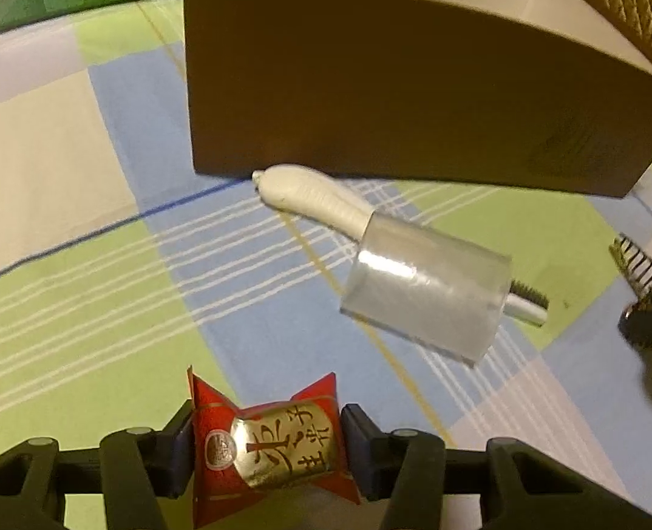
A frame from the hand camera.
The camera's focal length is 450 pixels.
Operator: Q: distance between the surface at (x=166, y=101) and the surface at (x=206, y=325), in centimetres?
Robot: 17.8
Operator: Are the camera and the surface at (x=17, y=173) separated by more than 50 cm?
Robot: no
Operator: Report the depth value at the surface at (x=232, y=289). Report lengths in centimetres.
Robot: 21.7
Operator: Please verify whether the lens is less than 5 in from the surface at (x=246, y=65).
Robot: no
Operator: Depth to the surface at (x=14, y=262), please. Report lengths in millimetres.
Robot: 201
